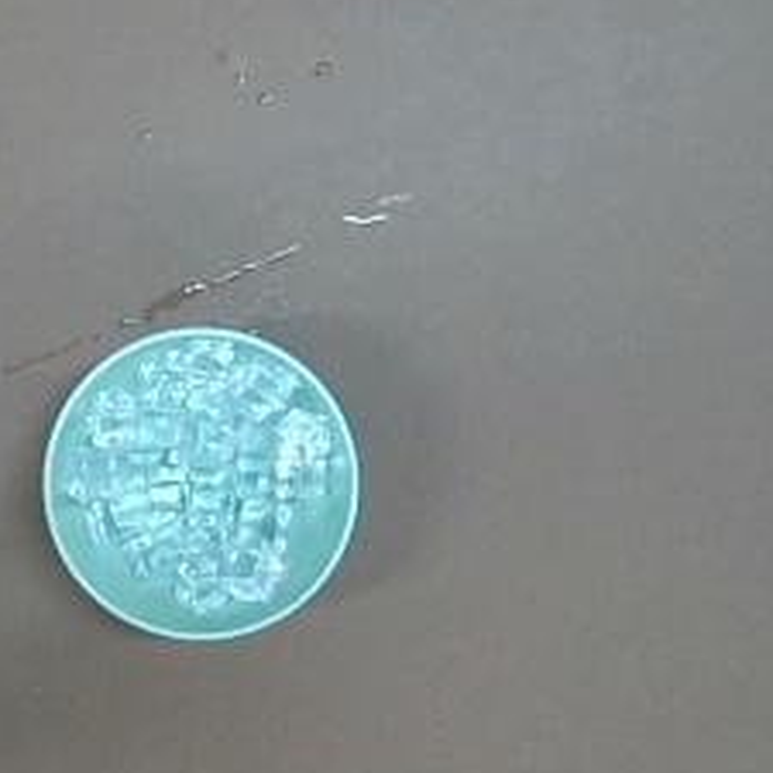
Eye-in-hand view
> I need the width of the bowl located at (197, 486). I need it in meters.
0.136 meters
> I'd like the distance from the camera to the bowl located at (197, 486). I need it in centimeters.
59.2 centimeters
